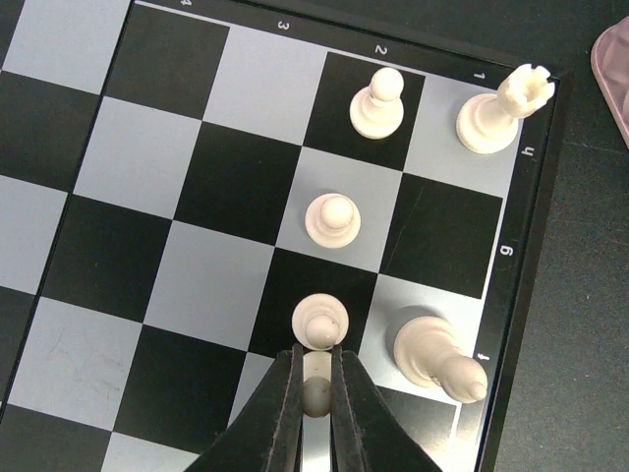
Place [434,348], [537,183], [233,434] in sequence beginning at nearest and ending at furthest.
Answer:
[233,434]
[434,348]
[537,183]

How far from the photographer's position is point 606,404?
5.03 inches

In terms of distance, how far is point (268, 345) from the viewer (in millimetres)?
112

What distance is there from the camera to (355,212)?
0.11 metres

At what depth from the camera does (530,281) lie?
0.377 ft

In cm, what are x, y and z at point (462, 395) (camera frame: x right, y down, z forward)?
(3.1, 3.3, 8.0)

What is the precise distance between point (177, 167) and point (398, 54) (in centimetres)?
7.7

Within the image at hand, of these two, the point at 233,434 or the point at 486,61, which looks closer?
the point at 233,434

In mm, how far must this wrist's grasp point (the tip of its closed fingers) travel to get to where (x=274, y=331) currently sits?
22

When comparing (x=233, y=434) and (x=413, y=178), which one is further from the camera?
(x=413, y=178)

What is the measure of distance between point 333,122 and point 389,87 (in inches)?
1.01

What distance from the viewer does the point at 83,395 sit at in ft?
0.36

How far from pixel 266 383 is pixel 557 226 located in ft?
0.38

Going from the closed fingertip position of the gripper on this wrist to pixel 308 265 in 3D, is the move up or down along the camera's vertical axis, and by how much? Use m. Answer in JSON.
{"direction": "up", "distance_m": 0.025}

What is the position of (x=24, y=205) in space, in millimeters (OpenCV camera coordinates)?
(-88, -10, 114)

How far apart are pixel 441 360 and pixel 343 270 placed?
1.47 inches

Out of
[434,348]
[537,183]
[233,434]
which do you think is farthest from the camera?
[537,183]

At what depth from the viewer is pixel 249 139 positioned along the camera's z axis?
117mm

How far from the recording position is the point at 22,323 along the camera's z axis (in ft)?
0.37

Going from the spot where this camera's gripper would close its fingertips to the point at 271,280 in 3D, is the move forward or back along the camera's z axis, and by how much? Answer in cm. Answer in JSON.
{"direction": "forward", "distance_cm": 1.8}

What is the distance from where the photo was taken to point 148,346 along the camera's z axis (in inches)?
4.39

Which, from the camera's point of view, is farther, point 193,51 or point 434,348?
point 193,51

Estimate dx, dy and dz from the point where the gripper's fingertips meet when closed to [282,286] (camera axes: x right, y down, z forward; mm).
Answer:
(-10, -19, 17)

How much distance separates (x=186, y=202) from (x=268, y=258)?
3.0cm

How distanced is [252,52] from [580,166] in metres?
0.12

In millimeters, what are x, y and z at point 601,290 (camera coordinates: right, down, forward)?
(98, 18, 131)

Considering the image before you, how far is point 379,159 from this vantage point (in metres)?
0.12
